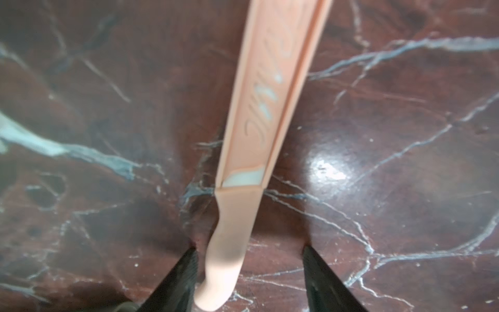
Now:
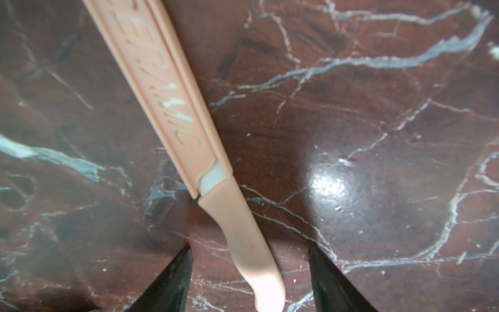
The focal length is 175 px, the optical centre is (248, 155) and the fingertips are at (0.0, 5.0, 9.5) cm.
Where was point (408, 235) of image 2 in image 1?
[452, 229]
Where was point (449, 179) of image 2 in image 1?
out of view
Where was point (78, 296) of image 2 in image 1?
[109, 289]
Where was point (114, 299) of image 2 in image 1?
[145, 292]
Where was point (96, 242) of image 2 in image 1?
[128, 239]
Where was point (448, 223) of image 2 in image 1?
[495, 218]
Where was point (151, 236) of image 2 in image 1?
[186, 233]
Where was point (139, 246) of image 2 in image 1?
[173, 242]
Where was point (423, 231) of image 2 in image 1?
[468, 225]
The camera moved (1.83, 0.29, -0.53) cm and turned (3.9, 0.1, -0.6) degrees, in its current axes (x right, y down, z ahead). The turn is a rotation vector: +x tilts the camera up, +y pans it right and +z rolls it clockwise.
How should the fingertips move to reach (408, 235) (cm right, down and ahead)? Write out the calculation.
Match in image 1: (452, 229)
Lens distortion: small
Without the rotation = (452, 229) rotated by (-3.9, -0.1, 0.6) degrees = (457, 246)
Parallax in x = 457 − 408 = 49 px
Pixels from centre = 457 − 248 = 209 px
Depth = (focal length × move right − pixels from centre × move ahead) / parallax = (175 × 1.83 − 209 × (-0.53)) / 49 = (320.25 − (-110.77)) / 49 = 431.02 / 49 = 8.8 cm
Right of the camera ≈ 8.1 cm
Down from the camera ≈ 3.8 cm
From the fingertips = (right, down, depth) − fingertips = (8.1, 3.8, 8.8) − (0.0, 5.0, 9.5) = (8.1, -1.2, -0.7) cm
If I closed now, would that point be between the fingertips? no
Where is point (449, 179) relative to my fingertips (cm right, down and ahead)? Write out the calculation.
Match in image 1: out of view, so can't triangulate
Estimated depth ≈ 7.7 cm
Right of the camera = (x − centre x) × depth / focal length = (449 − 248) × 7.7 / 175 = 8.8 cm
Down from the camera = (y − centre y) × depth / focal length = (179 − 155) × 7.7 / 175 = 1.1 cm
From the fingertips = (right, down, depth) − fingertips = (8.8, 1.1, 7.7) − (0.0, 5.0, 9.5) = (8.8, -3.9, -1.8) cm
If I closed now, would that point be between the fingertips? no
